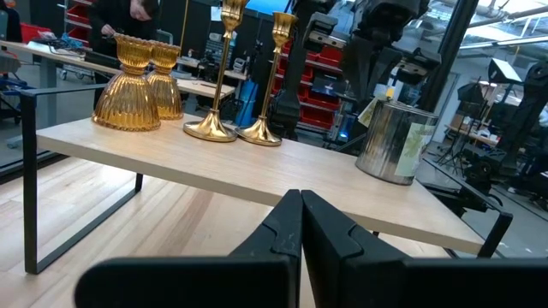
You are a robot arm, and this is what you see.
Question: Please check if the silver cylinder's width goes beyond 3 cm. Reply YES or NO.
Answer: YES

Question: Tell me the distance from the viewpoint to the gold candle holder @ <255, 133>.
Answer: around 36.7 cm

